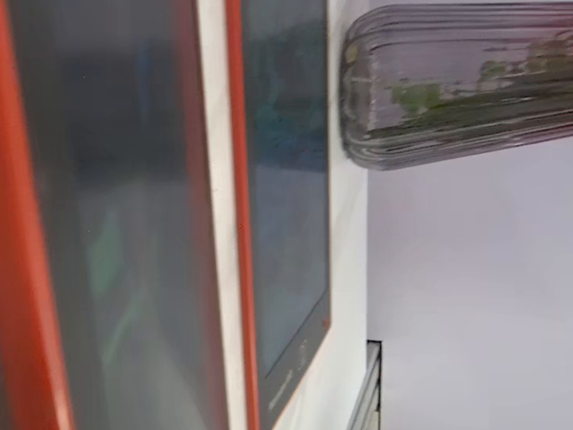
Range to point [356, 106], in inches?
15.6
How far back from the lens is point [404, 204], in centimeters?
58.6
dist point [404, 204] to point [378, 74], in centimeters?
21.0
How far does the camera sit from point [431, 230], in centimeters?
58.7
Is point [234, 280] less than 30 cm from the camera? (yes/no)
yes
